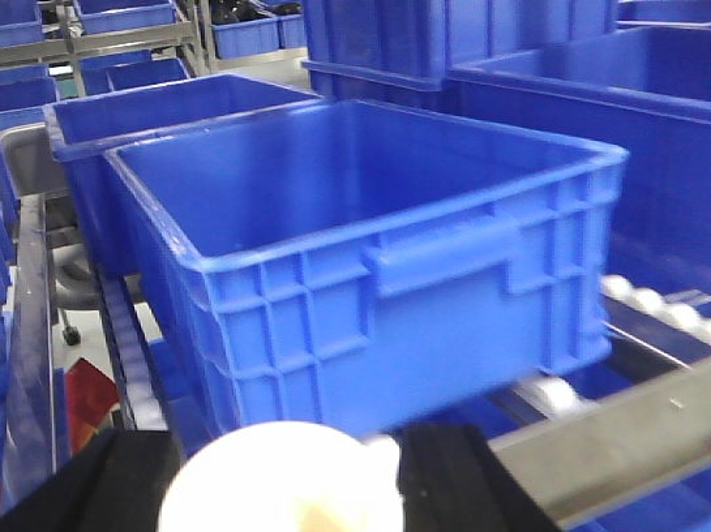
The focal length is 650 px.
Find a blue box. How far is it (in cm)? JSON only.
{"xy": [405, 248], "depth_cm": 39.8}
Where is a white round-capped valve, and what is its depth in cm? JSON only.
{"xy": [646, 300], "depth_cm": 56.0}
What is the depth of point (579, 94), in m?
0.685
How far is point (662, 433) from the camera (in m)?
0.437
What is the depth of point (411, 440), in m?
0.108
